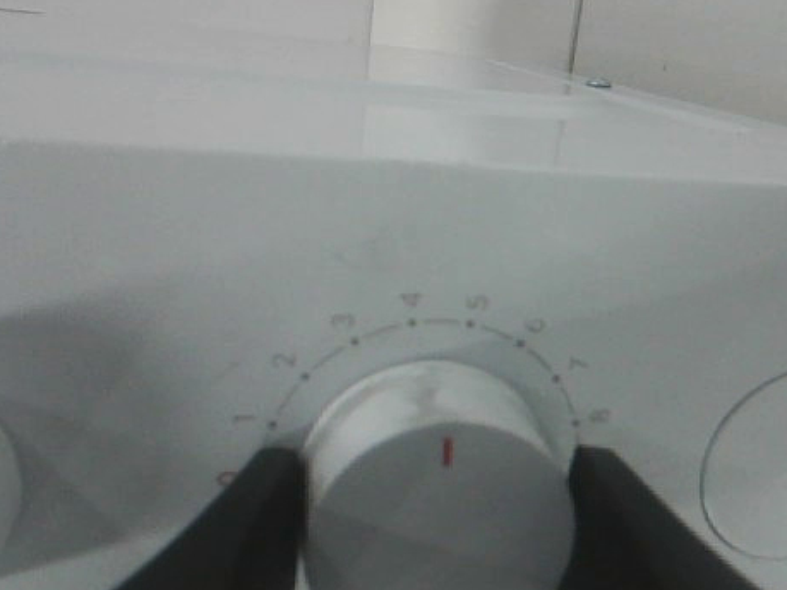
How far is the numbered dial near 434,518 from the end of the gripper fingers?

Approximately 0.5 in

